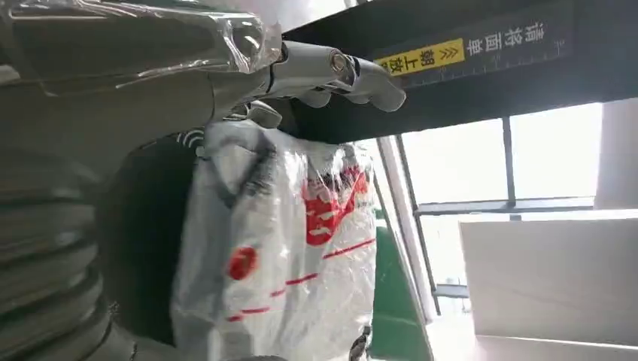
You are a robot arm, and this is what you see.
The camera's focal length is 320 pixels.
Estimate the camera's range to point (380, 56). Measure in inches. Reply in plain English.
From where the picture was taken, point (380, 56) is about 14.4 in away.
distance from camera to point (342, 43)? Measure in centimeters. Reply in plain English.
Seen from the camera, point (342, 43) lies at a depth of 37.3 cm.
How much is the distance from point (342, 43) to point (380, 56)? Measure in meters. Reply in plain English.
The distance from point (342, 43) to point (380, 56) is 0.047 m.
